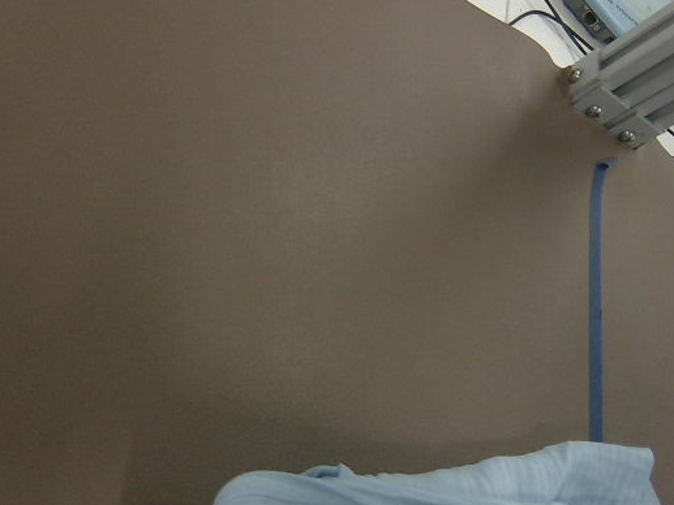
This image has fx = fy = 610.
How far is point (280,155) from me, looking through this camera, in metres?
It's about 0.255 metres away.
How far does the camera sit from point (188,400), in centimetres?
Roughly 20.1 centimetres.
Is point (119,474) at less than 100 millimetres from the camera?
Nope.
